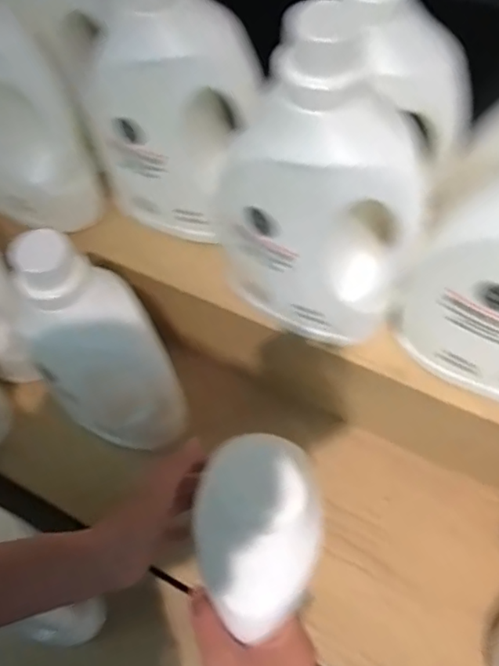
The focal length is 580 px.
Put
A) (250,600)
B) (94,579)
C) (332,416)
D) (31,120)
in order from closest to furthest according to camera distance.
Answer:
(250,600) → (94,579) → (31,120) → (332,416)

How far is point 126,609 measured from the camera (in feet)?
2.409

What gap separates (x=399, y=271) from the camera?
1.728ft

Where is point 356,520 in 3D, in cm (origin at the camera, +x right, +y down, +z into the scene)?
(12.0, 21.1, 67.4)

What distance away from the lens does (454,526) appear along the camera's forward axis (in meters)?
0.668

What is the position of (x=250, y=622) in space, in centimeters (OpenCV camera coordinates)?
(0.0, 20.4, 41.8)

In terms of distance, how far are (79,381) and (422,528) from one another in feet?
1.346

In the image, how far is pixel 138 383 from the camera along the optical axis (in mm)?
577

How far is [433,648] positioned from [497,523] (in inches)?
5.84

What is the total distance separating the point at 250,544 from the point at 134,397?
238 millimetres

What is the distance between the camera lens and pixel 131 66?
1.605 ft

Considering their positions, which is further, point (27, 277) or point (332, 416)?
point (332, 416)

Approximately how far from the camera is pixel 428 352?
0.574m

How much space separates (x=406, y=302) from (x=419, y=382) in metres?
0.100

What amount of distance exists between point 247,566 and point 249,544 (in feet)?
0.058

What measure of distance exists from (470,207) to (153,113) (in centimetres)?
28.9

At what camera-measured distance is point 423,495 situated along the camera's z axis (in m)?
0.682

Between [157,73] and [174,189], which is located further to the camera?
[174,189]

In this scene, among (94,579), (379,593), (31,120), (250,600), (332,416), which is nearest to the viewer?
(250,600)

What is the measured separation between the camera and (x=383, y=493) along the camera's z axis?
684mm

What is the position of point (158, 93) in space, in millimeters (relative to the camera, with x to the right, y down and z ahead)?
(-82, -214, 511)

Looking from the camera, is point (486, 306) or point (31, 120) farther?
point (31, 120)

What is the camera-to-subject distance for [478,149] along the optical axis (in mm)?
521
